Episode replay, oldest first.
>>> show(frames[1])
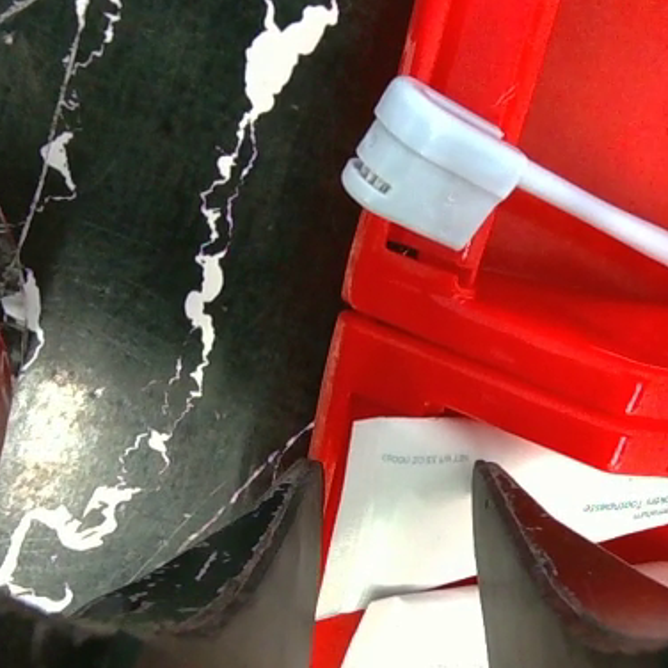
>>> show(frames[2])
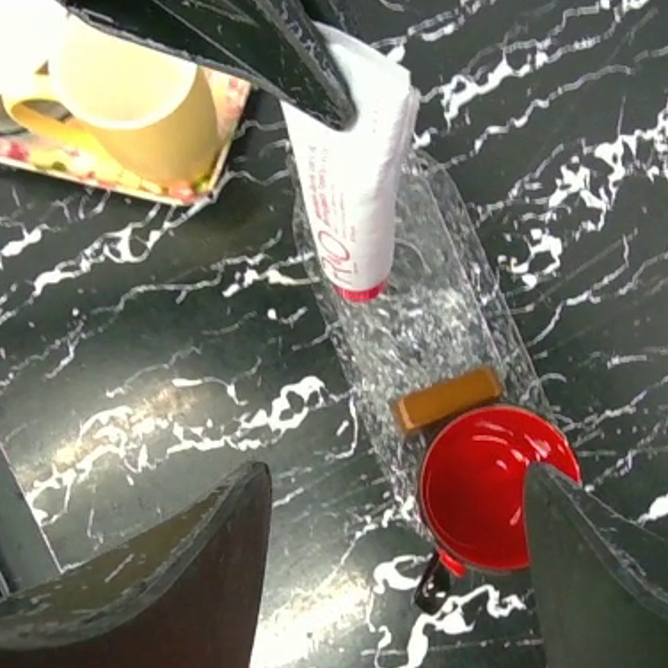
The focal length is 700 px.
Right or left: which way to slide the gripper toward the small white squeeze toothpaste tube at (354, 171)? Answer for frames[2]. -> My answer: left.
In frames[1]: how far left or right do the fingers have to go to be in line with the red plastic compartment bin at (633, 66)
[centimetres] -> That's 6.2 centimeters to the right.
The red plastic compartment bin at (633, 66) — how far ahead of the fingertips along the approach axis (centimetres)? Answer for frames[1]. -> 10.3 centimeters along the approach axis.
